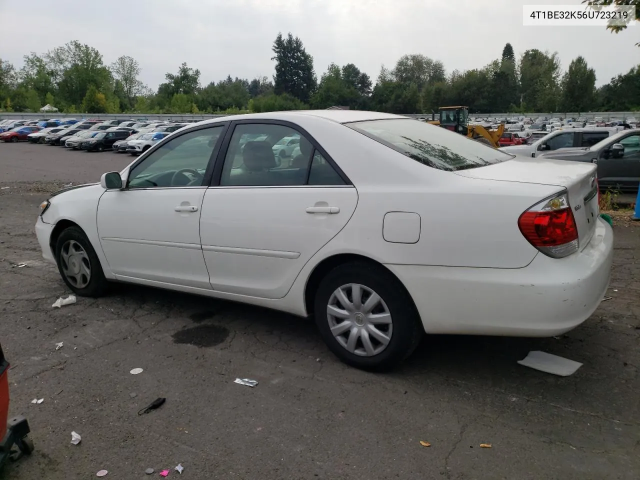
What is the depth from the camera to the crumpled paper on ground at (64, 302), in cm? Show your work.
Edges: (52, 304), (76, 298)
Real size parallel to the image plane ≈ 24.2 cm
Apparent size = √((76 − 52)² + (304 − 298)²) = 25 px
Focal length ≈ 550 px
Depth = focal length × real size / apparent size = 550 × 24.2 / 25 = 532.4 cm
